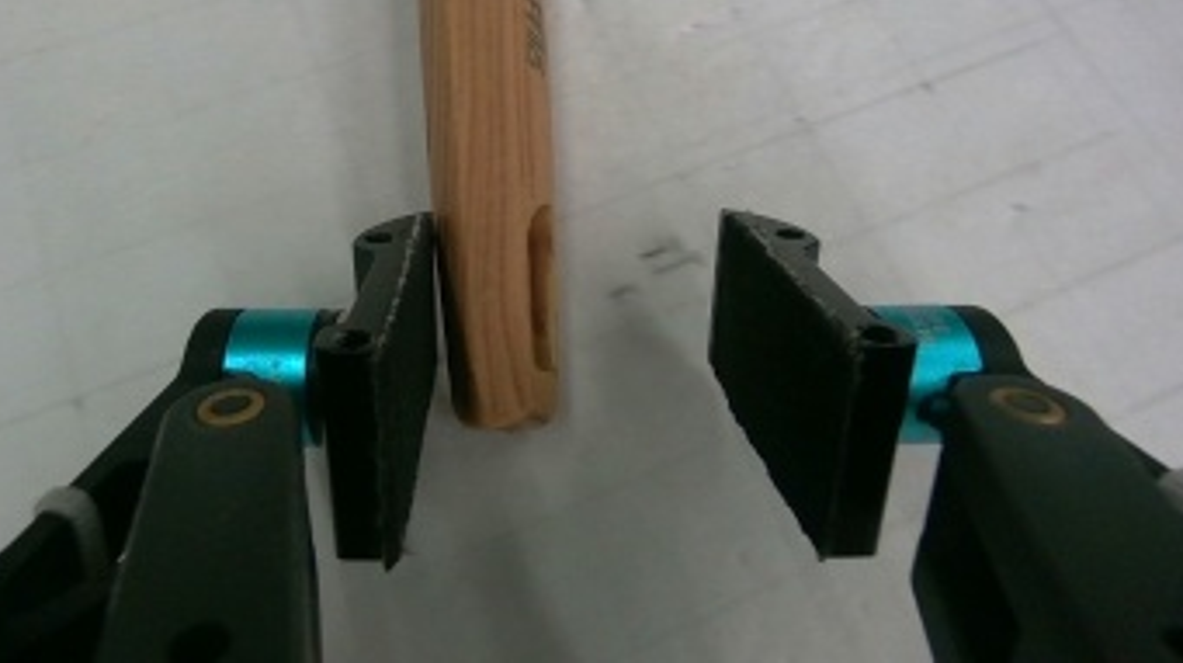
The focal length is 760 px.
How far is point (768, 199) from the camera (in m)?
0.118
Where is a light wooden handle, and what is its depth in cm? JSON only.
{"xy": [487, 91], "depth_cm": 9.2}
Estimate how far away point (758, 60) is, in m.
0.127
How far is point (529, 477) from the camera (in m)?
0.103
